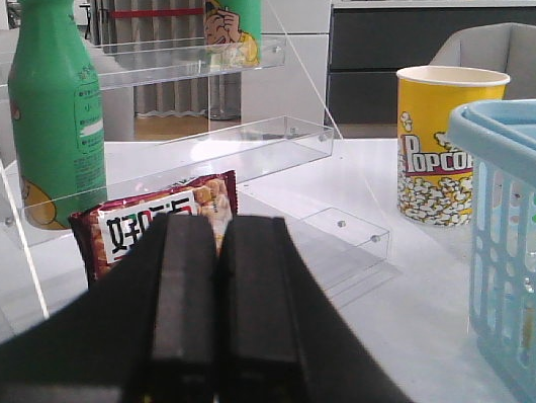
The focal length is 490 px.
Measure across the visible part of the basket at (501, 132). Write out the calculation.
True size ≈ 20.2 cm
Edges: (495, 100), (495, 369)
Apparent size = 369 − 100 = 269 px
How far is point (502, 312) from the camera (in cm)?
35.6
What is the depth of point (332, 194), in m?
0.701
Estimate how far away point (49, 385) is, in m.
0.056
